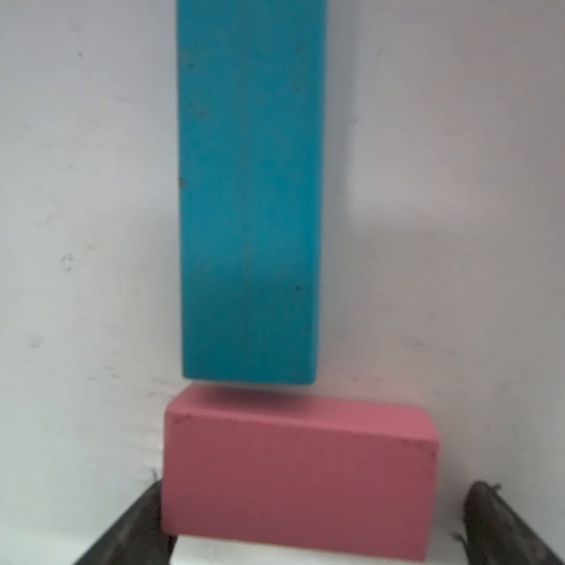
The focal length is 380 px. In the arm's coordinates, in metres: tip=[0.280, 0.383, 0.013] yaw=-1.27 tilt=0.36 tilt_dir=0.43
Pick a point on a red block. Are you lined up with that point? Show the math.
Red block: pixel (299, 470)
Where the gripper would land: (328, 507)
Offset right in the picture ≈ -0.006 m
Offset up in the picture ≈ 0.020 m
Picture right, in the arm's axes = (cos(yaw), sin(yaw)) = (cos(-1.27), sin(-1.27)) = (0.296, -0.955)
Picture up, in the arm's axes = (-sin(yaw), cos(yaw)) = (0.955, 0.296)
Move = offset right · picture right + offset up · picture up = -0.006 · (0.296, -0.955) + 0.020 · (0.955, 0.296) = (0.017, 0.012) m
Goal = tip + move = (0.280, 0.383) + (0.017, 0.012) = (0.297, 0.395) m
Distance to move = √(0.017² + 0.012²) = 0.021 m
Lined up (within 0.02 m)? 0.021 ≥ 0.02, so no
